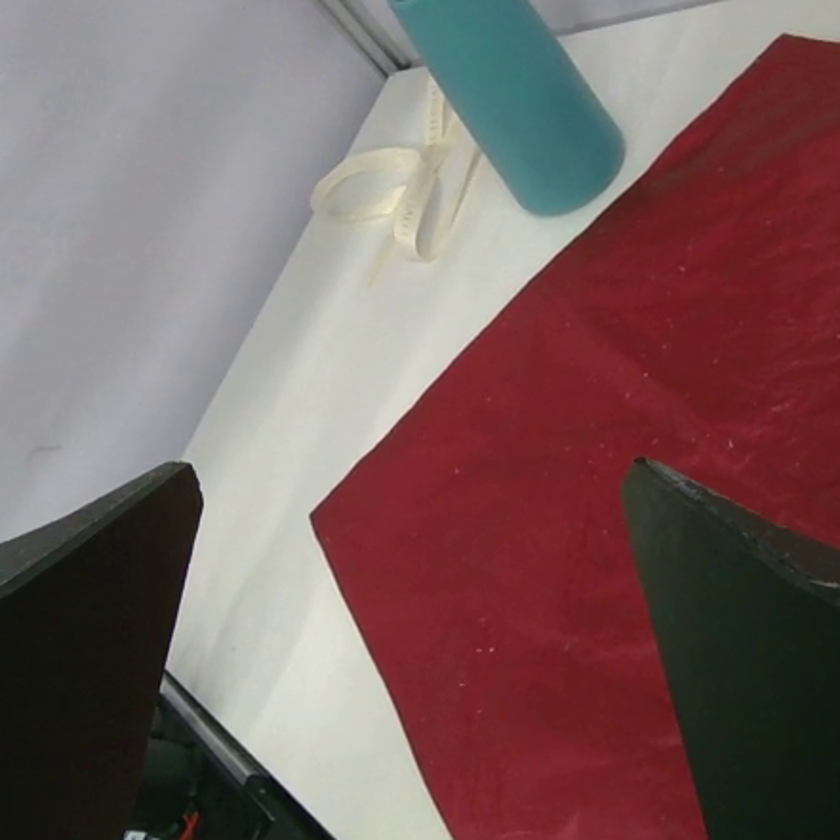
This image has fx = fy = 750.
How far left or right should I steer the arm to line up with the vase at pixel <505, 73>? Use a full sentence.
The TCP must translate sideways to align with the vase at pixel <505, 73>, by 6.4 centimeters to the right.
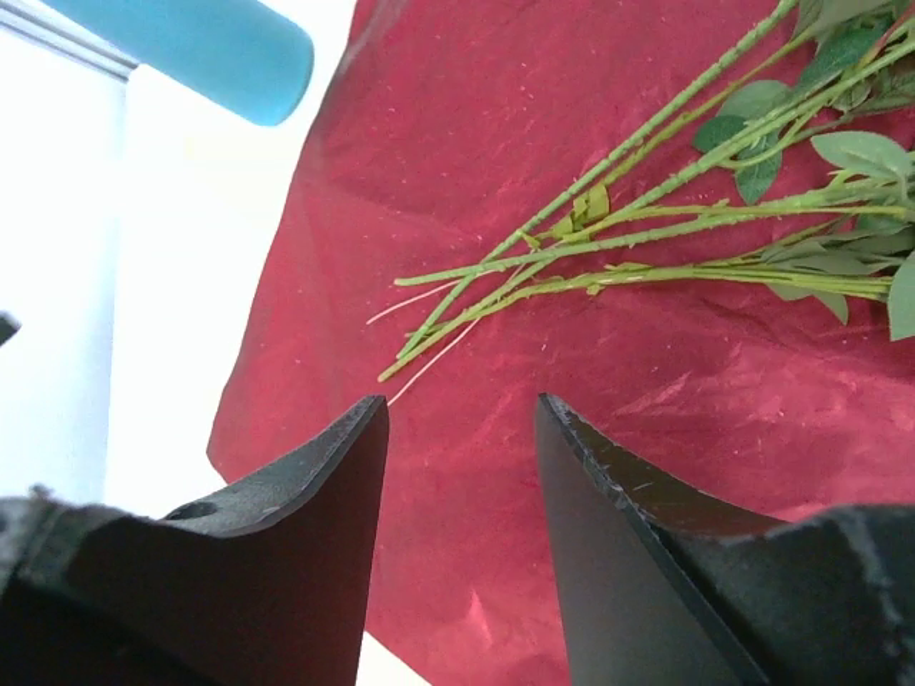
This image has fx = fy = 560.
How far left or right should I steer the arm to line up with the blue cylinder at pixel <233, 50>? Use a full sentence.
The TCP must translate sideways to align with the blue cylinder at pixel <233, 50>, by 18.6 centimeters to the left.
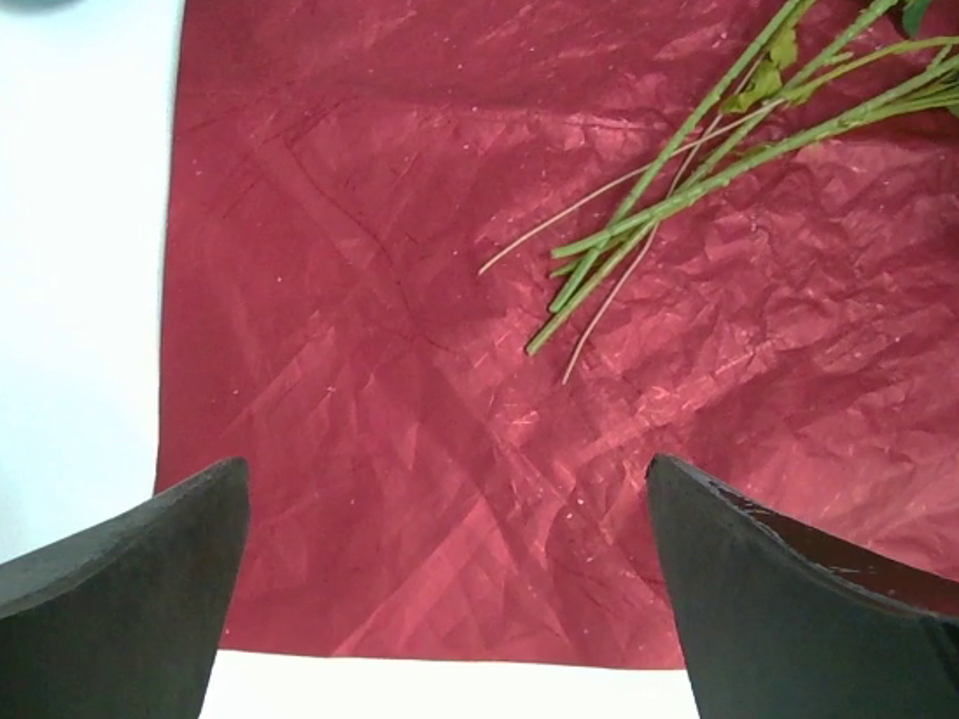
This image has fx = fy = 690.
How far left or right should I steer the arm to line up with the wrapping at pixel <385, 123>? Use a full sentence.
The TCP must translate sideways to align with the wrapping at pixel <385, 123>, by 3.2 centimeters to the left.
